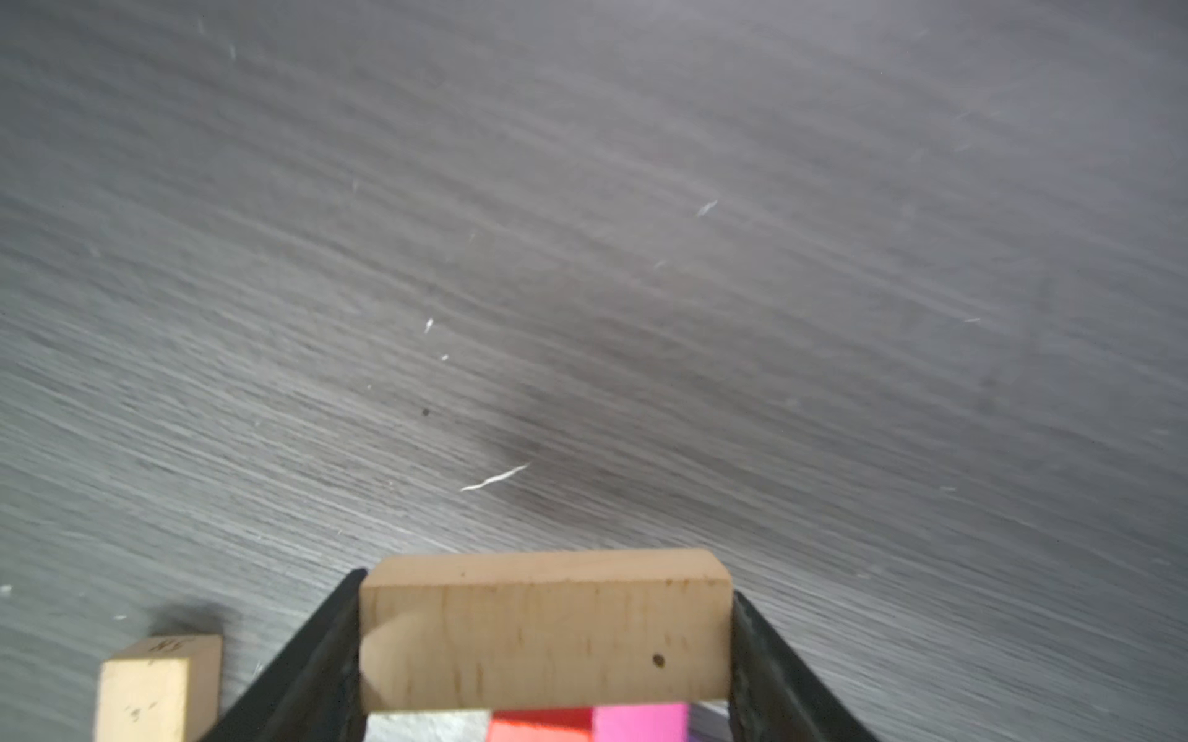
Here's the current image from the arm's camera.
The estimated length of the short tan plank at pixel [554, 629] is seven centimetres.
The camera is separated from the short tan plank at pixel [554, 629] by eight centimetres.
